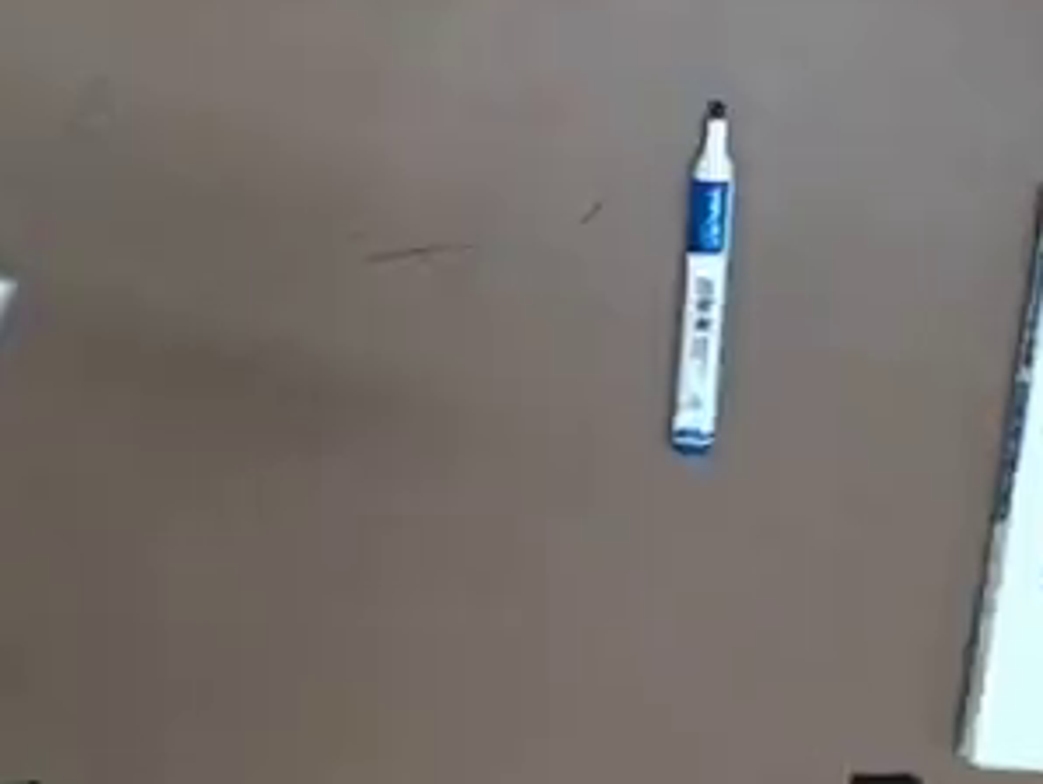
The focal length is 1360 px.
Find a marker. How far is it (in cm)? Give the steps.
Location: (715, 166)
Edge pixels: (692, 453), (719, 104)
Size in pixels = √((719 - 692)² + (453 - 104)²) = 350 px
Real size ≈ 13.7 cm
Distance from the camera = focal length × real size / size in pixels = 1360 × 13.7 / 350 = 53.2 cm
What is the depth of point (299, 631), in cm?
54.9
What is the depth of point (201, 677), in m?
0.551
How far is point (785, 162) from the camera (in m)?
0.528
